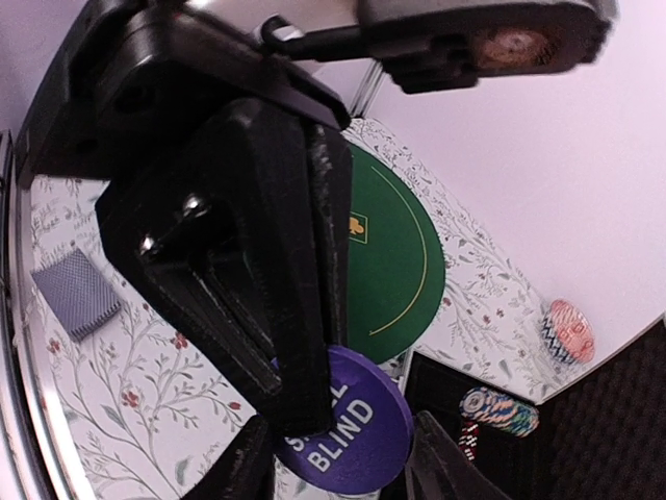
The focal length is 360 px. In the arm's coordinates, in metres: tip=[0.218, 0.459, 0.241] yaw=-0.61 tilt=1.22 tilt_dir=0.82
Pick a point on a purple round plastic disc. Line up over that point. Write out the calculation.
Purple round plastic disc: pixel (355, 458)
Going straight down, the gripper lands at: (339, 429)
Error right in the image ~ 0.001 m
Error up in the image ~ -0.010 m
Image right, in the arm's axes = (cos(yaw), sin(yaw)) = (cos(-0.61), sin(-0.61)) = (0.820, -0.573)
Image up, in the arm's axes = (-sin(yaw), cos(yaw)) = (0.573, 0.820)
Move = error right * image right + error up * image up = 0.001 * (0.820, -0.573) + (-0.010) * (0.573, 0.820) = (-0.005, -0.009) m
New position = tip + move = (0.218, 0.459) + (-0.005, -0.009) = (0.213, 0.450) m
Length of the move = sqrt((-0.005)**2 + (-0.009)**2) = 0.010 m
Lined up already (within 0.02 m)? 0.010 < 0.02, so yes
